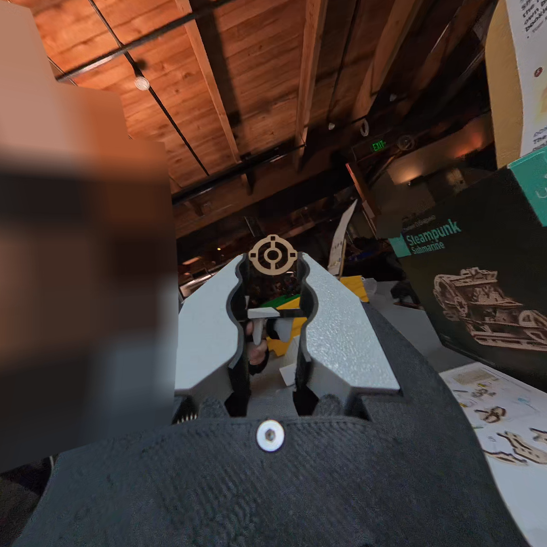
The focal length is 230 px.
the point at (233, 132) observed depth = 3.60m
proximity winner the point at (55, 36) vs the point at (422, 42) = the point at (55, 36)
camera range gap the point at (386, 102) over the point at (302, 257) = 4.09m
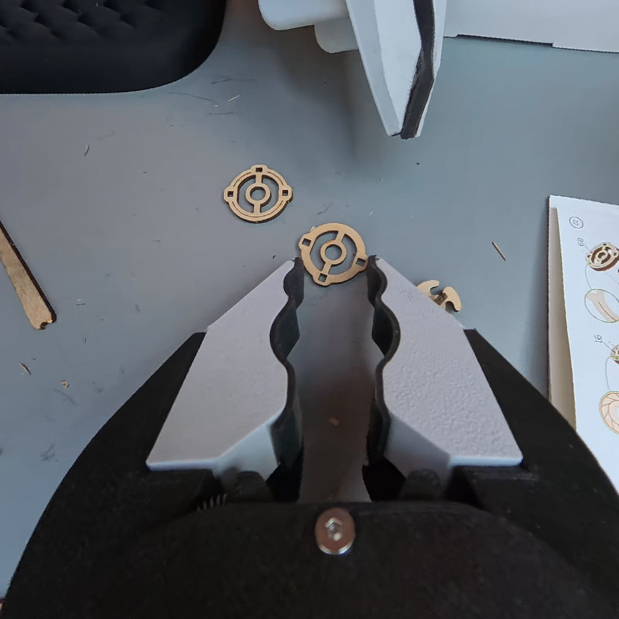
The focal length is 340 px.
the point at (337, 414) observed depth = 0.14m
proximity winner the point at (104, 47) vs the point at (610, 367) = the point at (610, 367)
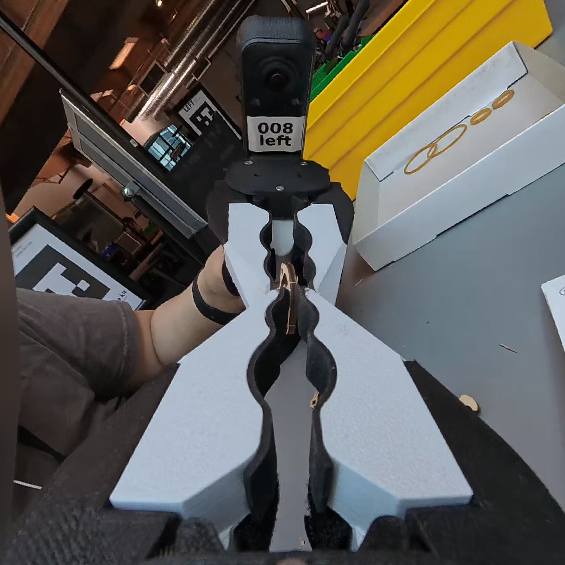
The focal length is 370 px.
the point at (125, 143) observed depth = 0.71m
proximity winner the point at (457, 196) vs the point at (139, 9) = the point at (457, 196)
